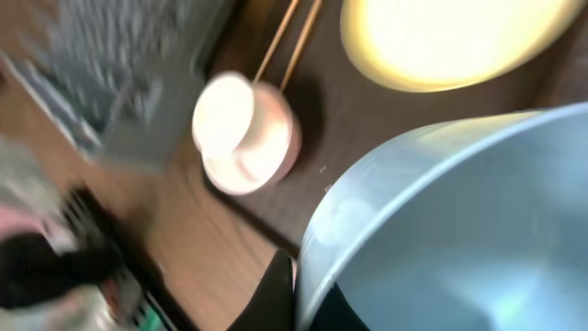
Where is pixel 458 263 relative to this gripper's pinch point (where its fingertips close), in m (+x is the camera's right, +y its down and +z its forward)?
(0.065, 0.004, 0.020)

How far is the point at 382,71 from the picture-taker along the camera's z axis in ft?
0.979

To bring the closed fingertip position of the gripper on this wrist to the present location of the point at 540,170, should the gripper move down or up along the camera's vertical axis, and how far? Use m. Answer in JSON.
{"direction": "up", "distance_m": 0.033}

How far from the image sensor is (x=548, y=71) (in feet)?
0.761

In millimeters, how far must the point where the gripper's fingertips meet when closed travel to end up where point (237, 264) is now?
293

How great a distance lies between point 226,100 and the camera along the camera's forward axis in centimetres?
28.7

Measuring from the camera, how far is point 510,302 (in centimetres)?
10.9

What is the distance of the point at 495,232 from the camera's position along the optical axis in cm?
10.8

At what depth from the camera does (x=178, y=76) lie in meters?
0.404

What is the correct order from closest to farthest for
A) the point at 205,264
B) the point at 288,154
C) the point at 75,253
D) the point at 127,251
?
the point at 288,154 → the point at 205,264 → the point at 75,253 → the point at 127,251

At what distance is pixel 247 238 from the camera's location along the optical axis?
0.363m

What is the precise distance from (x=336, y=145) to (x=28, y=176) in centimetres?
93.7

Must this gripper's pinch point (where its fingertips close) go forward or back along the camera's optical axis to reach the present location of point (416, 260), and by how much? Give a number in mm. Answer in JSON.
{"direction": "forward", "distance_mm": 22}

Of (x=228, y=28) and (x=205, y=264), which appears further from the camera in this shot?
(x=228, y=28)

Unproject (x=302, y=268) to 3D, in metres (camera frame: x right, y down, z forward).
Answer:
(0.003, 0.028, 0.079)

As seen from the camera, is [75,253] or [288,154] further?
[75,253]

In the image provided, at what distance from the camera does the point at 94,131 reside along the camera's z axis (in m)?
0.462

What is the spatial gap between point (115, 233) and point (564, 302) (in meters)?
0.548

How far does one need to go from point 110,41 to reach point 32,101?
0.392 m

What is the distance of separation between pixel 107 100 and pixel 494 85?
0.554 m

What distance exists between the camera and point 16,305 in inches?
13.41

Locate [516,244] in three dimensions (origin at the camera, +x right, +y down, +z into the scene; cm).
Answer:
(8.2, 2.9, 10.7)

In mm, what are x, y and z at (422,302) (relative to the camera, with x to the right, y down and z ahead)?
(52, 55, 118)

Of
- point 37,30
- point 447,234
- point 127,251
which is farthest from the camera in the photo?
point 37,30

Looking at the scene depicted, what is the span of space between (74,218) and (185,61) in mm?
368

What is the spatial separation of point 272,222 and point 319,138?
110 mm

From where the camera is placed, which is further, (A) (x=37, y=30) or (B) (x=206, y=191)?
(A) (x=37, y=30)
